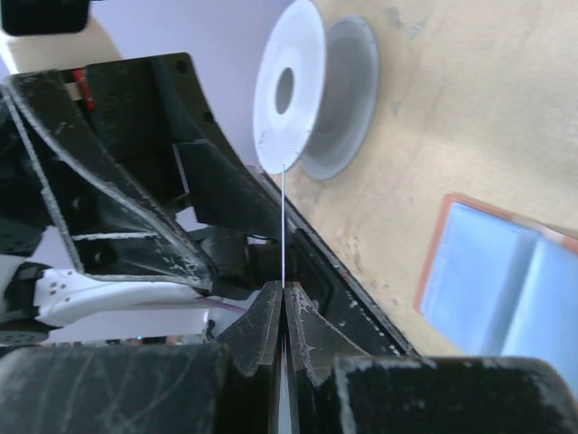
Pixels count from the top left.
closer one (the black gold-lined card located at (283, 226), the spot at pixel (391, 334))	the black gold-lined card located at (283, 226)
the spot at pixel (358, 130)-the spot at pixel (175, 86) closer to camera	the spot at pixel (175, 86)
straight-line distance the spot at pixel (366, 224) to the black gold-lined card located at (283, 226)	0.230 meters
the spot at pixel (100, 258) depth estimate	0.199 meters
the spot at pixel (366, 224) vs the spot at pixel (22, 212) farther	the spot at pixel (366, 224)
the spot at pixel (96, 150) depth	0.176 meters
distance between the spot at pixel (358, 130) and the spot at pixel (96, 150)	0.311 meters
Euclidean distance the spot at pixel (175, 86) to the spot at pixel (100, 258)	0.100 meters
